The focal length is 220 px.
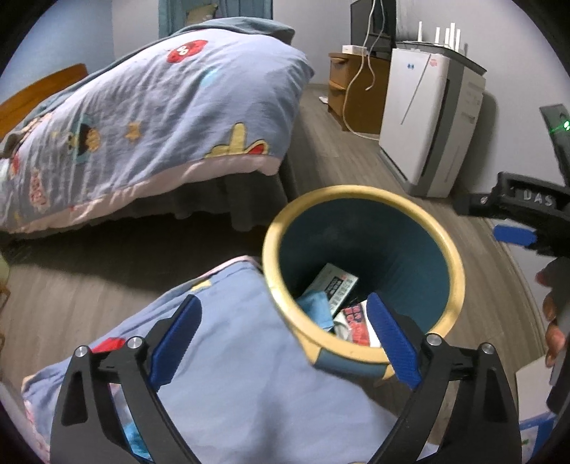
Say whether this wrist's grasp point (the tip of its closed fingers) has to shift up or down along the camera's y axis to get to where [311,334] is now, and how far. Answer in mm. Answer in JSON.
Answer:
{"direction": "down", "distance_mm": 52}

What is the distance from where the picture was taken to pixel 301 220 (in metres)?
0.31

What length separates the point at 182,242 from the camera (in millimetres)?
594

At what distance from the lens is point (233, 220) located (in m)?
0.44

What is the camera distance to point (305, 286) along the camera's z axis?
0.40 metres

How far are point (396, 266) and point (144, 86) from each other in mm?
562

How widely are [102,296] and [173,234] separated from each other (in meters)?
0.31

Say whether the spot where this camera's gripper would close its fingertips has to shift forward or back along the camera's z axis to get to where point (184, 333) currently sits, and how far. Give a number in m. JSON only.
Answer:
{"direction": "back", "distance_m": 0.044}

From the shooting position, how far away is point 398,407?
29.7 cm

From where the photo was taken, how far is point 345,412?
0.484 ft

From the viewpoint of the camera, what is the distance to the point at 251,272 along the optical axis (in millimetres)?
260

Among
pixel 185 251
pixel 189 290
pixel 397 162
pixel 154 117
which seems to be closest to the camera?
pixel 189 290

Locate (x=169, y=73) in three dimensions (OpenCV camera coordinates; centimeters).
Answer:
(-19.3, -26.9, 25.1)

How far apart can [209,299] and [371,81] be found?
1.29 metres

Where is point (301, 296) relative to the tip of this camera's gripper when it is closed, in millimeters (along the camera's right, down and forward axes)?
(28, 70, 238)

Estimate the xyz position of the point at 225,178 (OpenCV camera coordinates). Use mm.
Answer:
(-108, -104, 381)

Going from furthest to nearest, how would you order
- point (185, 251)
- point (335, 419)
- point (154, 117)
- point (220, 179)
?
point (185, 251) > point (220, 179) > point (154, 117) > point (335, 419)

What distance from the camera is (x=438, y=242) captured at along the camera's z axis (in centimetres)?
25.9

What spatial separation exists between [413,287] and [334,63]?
1.45m

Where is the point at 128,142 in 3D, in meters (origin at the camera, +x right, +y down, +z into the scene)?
(-0.288, -0.170, 0.300)

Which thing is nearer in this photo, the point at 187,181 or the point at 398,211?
the point at 187,181

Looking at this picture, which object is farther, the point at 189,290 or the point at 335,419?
the point at 189,290

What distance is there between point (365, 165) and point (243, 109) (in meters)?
0.82

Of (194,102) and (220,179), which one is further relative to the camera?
(220,179)

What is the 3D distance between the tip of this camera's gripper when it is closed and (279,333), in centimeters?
9.4

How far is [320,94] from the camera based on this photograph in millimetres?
2011

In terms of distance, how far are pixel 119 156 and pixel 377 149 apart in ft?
3.71
